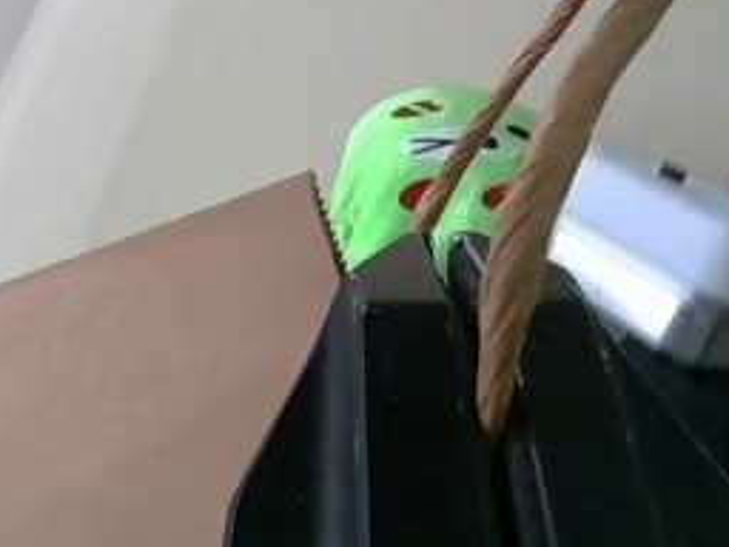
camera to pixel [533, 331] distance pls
~7.4 centimeters
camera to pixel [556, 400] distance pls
~6.8 centimeters
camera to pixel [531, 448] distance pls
~6.5 centimeters
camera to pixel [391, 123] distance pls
~30.1 centimeters
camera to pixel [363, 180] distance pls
~29.7 centimeters
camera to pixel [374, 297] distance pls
~7.5 centimeters
